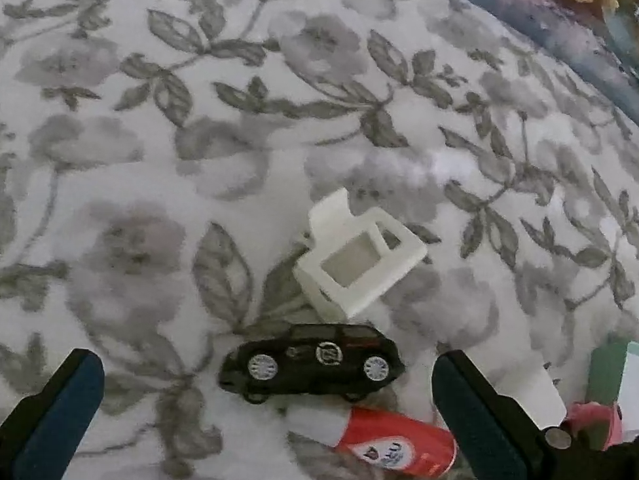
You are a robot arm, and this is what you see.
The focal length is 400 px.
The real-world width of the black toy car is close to 2.7 centimeters.
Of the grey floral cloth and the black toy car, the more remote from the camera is the grey floral cloth.
